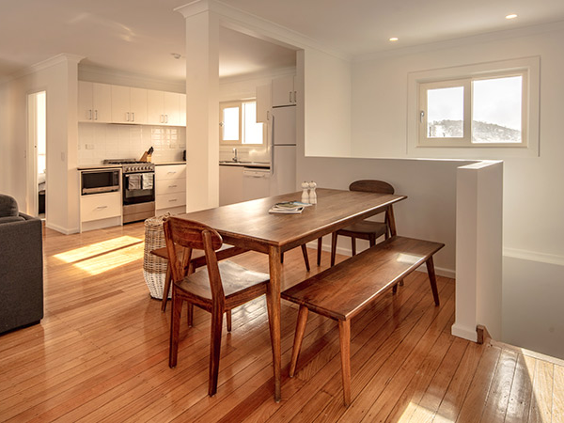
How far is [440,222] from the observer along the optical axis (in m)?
3.75

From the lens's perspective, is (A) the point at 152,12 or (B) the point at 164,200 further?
(B) the point at 164,200

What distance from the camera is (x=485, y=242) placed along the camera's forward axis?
275 centimetres

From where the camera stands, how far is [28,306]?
2.63 m

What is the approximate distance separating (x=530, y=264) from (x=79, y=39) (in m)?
5.63

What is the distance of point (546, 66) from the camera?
405 centimetres

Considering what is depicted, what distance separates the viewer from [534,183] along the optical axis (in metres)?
4.15

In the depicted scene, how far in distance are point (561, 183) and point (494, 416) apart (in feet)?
10.4

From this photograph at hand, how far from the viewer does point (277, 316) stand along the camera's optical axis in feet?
6.18

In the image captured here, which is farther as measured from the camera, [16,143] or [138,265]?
[16,143]

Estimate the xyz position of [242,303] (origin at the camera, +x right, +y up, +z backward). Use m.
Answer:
(-0.20, -0.46, -1.97)

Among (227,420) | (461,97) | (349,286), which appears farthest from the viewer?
(461,97)

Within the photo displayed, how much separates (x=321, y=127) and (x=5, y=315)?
3.75m

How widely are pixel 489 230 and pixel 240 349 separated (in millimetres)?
1960

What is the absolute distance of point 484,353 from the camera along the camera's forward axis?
2300mm

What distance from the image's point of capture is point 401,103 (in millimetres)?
5120

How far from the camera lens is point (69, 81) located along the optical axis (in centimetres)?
541

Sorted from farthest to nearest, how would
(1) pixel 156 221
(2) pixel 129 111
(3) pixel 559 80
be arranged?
(2) pixel 129 111 > (3) pixel 559 80 > (1) pixel 156 221

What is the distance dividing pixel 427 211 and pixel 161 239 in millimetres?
2460

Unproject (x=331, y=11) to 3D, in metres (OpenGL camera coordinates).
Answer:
(0.47, 1.88, -3.72)

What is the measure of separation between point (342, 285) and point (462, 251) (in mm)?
924

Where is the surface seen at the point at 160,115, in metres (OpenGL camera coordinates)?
(-2.11, 1.67, -6.86)

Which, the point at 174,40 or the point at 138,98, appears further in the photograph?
the point at 138,98
